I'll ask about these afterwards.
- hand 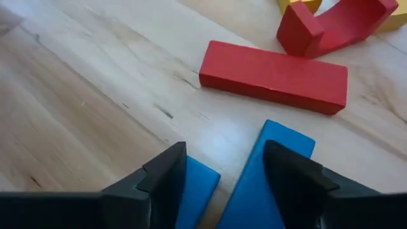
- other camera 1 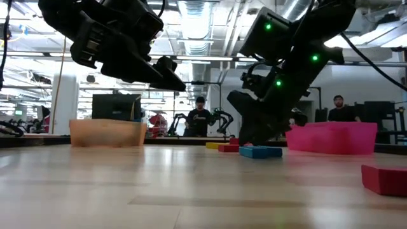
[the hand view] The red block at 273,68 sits 6.1 centimeters from the gripper's fingertips.
